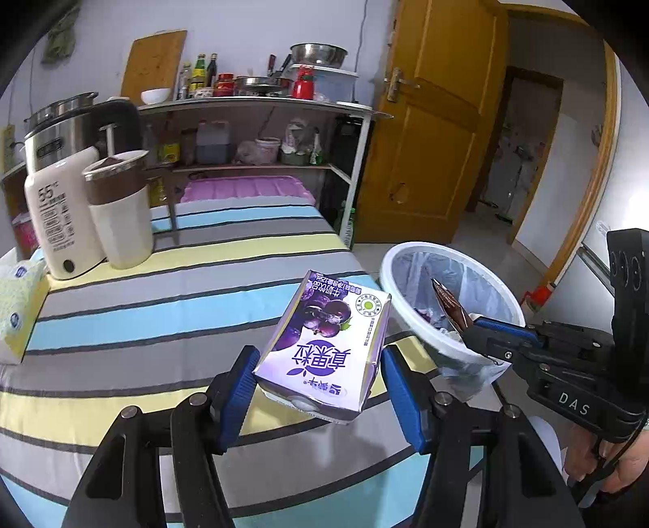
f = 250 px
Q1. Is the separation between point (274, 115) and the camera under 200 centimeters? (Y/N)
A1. Y

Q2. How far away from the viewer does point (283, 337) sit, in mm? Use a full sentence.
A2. Point (283, 337) appears at a camera distance of 116 millimeters.

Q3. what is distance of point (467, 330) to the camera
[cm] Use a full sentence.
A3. Along the camera's viewing axis, point (467, 330) is 15.3 centimeters out.

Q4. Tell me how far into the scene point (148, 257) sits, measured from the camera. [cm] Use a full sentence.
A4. Point (148, 257) sits 27.6 centimeters from the camera.

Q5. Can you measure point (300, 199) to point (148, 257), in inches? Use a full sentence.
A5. The distance from point (300, 199) to point (148, 257) is 12.1 inches.

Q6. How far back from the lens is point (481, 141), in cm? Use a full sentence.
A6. The z-distance from the camera to point (481, 141) is 112.9 centimeters.

